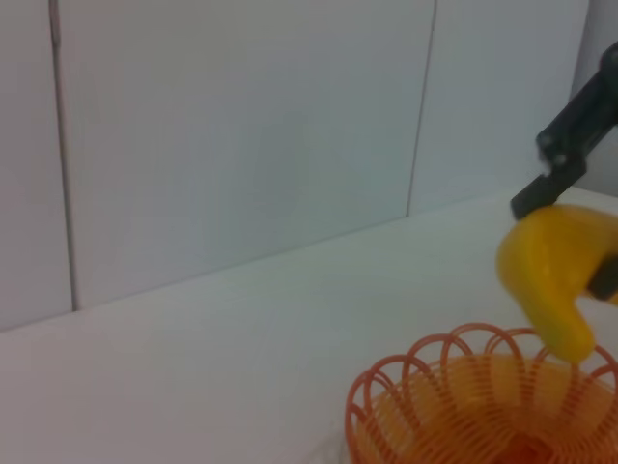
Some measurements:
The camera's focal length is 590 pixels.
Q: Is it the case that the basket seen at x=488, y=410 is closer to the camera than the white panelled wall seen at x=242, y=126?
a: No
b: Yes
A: b
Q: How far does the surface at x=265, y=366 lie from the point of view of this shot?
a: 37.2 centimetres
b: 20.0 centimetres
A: a
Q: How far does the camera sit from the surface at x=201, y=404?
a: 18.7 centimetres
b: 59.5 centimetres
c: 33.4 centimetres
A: c
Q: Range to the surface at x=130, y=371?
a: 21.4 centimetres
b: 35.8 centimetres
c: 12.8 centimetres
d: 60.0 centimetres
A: b
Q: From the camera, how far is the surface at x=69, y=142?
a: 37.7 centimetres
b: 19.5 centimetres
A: a
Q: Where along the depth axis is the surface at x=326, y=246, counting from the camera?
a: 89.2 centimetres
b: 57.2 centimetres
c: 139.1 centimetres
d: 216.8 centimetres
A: b
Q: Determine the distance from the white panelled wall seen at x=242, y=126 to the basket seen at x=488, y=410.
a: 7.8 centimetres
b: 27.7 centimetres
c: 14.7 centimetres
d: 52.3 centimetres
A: b
